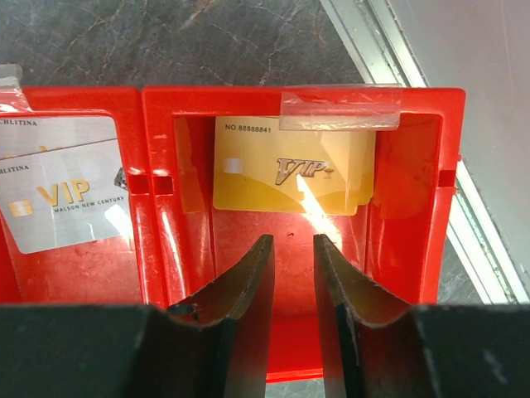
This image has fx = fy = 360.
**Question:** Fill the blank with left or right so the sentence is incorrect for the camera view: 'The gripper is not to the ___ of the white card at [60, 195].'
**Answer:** right

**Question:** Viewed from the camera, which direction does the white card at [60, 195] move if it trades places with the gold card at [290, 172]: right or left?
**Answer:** right

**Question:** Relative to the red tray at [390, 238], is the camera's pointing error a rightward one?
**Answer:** no

